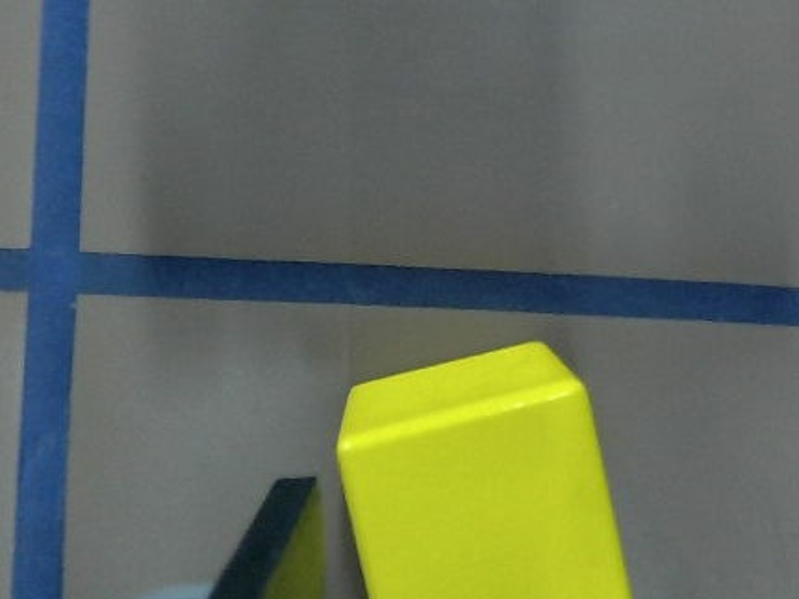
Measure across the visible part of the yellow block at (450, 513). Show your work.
Actual span ≈ 4.9 cm
Endpoints: (355, 536), (607, 477)
Apparent span = sqrt((607 - 355)^2 + (536 - 477)^2) = 259 px
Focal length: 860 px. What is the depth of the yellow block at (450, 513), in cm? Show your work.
Depth = focal length * actual span / apparent span = 860 * 4.9 / 259 = 16.3 cm
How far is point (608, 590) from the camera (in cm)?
16.5
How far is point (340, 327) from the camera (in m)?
0.205
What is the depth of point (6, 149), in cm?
19.5
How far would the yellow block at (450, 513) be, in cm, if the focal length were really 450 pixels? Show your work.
Depth = focal length * actual span / apparent span = 450 * 4.9 / 259 = 8.5 cm
